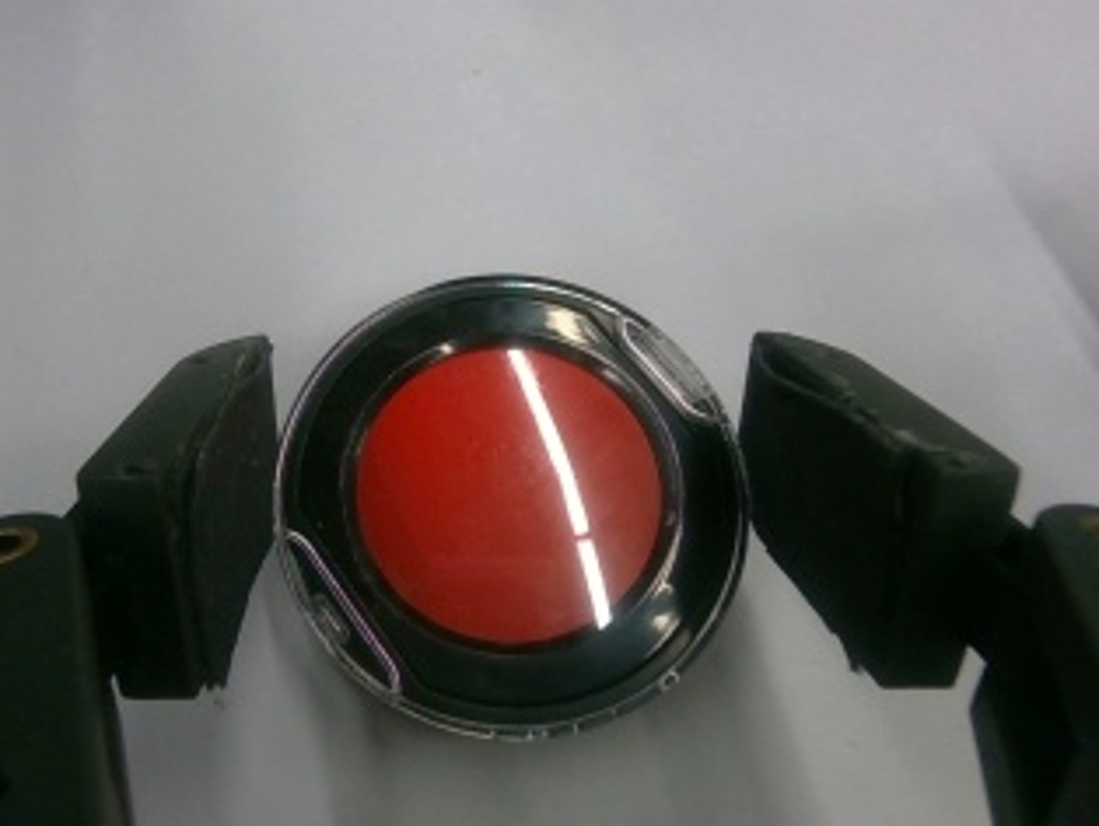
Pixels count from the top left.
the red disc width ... 3.5 centimetres
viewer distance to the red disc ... 8.9 centimetres
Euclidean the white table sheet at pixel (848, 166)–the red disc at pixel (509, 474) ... 10.1 centimetres
